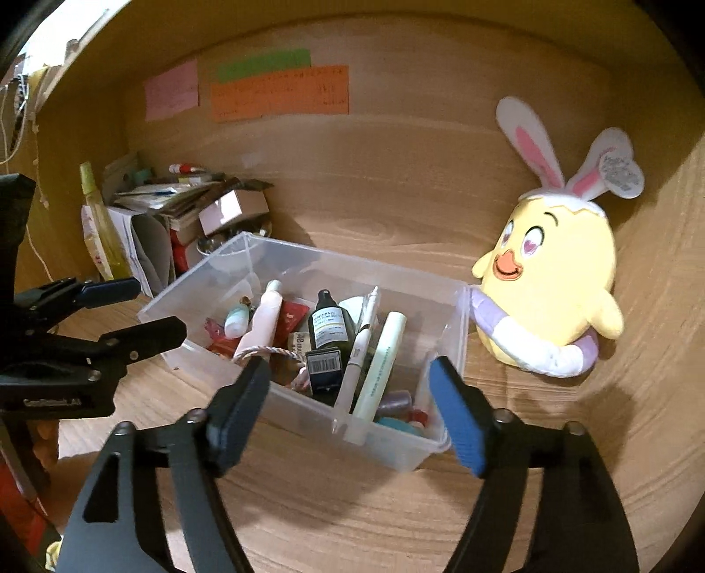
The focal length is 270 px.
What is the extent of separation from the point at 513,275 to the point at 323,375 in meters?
0.181

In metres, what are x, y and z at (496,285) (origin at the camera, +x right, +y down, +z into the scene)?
(0.136, -0.007, 0.221)

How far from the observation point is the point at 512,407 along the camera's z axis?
0.684ft

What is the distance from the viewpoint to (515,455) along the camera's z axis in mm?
51

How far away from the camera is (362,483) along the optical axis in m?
0.165

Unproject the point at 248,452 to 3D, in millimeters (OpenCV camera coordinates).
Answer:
(-79, 127, 179)

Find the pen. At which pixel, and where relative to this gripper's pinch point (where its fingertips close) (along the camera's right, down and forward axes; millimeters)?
[360, 343], offset (10, 4, 85)

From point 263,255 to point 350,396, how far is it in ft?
0.656

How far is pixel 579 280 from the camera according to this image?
156 millimetres

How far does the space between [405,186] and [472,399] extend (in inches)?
11.20

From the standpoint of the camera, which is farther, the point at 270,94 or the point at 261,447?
the point at 270,94

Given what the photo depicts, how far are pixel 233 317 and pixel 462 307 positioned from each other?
8.51 inches

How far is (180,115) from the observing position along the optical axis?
312mm

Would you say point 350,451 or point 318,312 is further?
point 318,312

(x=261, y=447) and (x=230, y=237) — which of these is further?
(x=230, y=237)

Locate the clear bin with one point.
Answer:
(414, 456)

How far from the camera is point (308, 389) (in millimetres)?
222

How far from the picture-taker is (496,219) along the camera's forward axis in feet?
0.957

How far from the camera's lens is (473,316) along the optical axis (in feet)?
0.719
